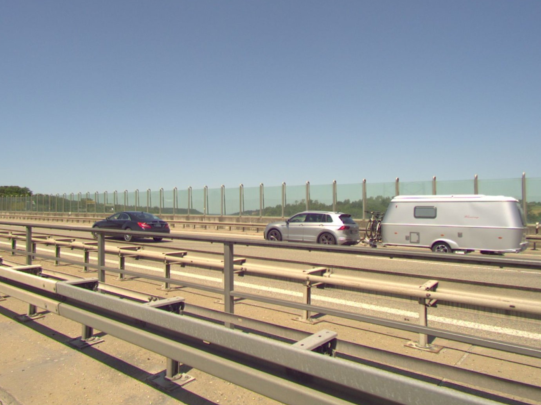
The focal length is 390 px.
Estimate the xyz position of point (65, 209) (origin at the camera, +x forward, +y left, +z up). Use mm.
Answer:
(47900, 26418, -861)

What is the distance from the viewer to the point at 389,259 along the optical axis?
45.1 feet

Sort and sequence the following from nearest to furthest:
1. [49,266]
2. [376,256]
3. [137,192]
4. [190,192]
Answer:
1. [49,266]
2. [376,256]
3. [190,192]
4. [137,192]

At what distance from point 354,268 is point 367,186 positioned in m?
14.1

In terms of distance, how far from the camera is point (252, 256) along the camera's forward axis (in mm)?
13257

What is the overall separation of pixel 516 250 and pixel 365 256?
450 cm

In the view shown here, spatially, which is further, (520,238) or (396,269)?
(520,238)

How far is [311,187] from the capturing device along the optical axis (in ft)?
88.2

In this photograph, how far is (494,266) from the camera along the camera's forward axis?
1286cm

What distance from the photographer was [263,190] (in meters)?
29.3

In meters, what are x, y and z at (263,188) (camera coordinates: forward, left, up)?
(29.26, 0.57, 1.06)

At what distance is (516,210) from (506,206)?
1.03 ft

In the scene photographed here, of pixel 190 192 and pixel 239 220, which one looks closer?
pixel 239 220

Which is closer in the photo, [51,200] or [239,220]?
[239,220]

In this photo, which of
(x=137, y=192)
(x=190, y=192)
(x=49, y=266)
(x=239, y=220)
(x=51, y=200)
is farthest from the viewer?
(x=51, y=200)

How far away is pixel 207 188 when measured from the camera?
32.6 m

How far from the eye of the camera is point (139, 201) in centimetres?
3860

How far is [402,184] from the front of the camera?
2340 cm

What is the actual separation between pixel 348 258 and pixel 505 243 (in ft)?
15.7

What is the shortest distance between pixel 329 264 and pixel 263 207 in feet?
58.1

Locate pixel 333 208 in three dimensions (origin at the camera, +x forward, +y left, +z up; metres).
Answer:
(25.56, -4.00, -0.36)

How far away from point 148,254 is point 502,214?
11480mm

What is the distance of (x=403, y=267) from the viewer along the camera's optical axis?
11640 mm
